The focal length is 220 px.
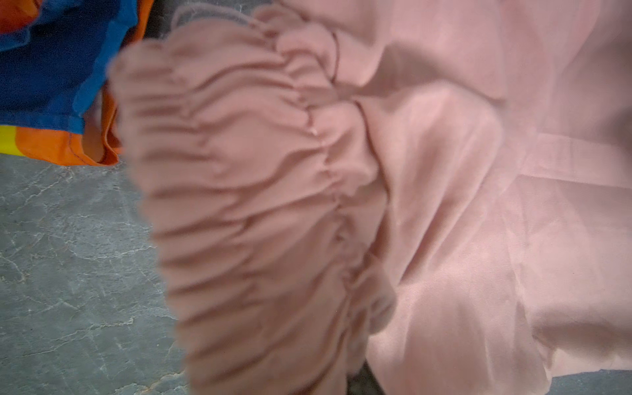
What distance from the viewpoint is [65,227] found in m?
0.161

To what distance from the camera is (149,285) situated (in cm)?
17.5

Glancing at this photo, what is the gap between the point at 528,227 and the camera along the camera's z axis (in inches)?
7.06

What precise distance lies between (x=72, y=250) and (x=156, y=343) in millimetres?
95

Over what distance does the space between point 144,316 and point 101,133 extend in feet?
0.459

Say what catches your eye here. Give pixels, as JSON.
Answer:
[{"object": "gathered waistband", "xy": [257, 204]}]

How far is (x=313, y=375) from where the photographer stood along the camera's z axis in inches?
2.58

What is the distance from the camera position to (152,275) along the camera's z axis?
173 mm

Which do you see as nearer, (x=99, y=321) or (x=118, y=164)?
(x=118, y=164)

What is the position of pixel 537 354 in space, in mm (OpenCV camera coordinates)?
(205, 144, 204)

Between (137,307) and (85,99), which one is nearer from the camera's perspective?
(85,99)

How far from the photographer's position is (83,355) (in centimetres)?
18.3

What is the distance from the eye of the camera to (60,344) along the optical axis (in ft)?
0.589

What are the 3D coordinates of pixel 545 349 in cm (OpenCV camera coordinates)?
(21.6, 14.2, 20.7)

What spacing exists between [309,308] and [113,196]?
160 mm

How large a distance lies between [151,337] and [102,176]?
12.8cm

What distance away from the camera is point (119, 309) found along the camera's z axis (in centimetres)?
17.7
